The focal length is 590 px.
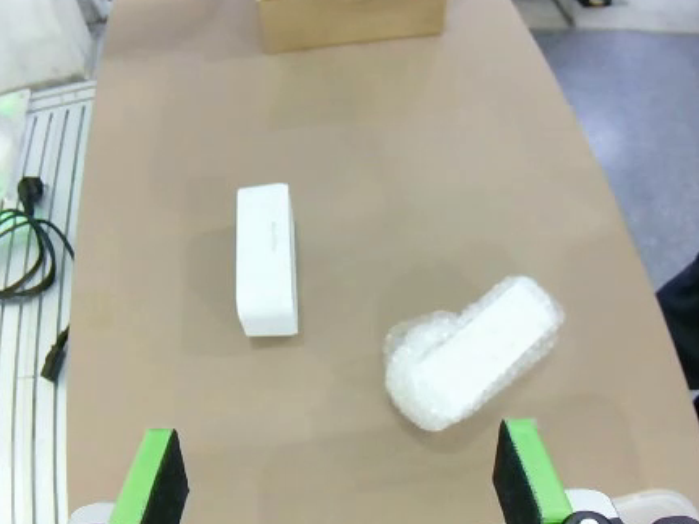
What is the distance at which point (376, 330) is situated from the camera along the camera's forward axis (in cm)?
54.6

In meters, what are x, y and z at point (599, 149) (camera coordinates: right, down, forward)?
(0.852, -0.384, 1.873)

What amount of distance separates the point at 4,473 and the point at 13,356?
0.153 metres

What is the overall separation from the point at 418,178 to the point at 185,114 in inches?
11.50

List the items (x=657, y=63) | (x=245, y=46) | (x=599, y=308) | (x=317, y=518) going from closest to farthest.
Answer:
(x=317, y=518)
(x=599, y=308)
(x=245, y=46)
(x=657, y=63)

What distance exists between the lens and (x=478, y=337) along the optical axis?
451 millimetres

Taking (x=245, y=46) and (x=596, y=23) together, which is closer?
(x=245, y=46)

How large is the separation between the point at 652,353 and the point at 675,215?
4.786 ft

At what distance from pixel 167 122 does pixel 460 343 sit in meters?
0.448

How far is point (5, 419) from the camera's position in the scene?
2.058ft

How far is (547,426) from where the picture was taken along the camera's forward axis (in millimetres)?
498

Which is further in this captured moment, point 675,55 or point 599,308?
point 675,55

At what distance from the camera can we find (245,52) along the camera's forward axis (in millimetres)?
741

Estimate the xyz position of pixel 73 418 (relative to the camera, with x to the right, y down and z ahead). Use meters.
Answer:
(-0.258, 0.146, 0.500)

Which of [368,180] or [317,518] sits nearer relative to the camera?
[317,518]

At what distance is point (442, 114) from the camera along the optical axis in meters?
0.682

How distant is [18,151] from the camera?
834 millimetres

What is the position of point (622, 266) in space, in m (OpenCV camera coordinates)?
(0.287, 0.003, 0.579)

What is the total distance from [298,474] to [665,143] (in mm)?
1953

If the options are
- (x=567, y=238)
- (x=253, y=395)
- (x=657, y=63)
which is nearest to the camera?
(x=253, y=395)

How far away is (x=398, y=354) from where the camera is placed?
0.456 m

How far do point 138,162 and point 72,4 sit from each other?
5.293ft

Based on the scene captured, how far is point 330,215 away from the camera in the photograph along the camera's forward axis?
60.9cm
